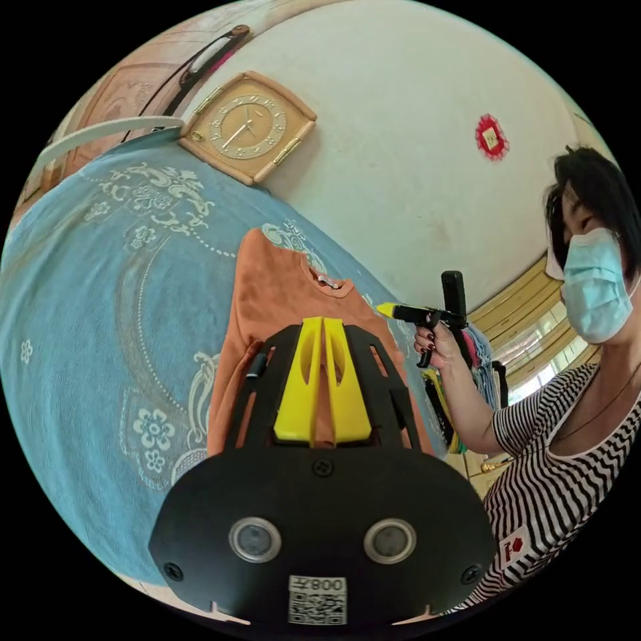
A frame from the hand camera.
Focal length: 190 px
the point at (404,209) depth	31.4 in
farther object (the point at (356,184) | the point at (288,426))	the point at (356,184)
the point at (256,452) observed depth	2.0 in
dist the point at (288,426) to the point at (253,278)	11.7 in
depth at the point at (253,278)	12.3 in
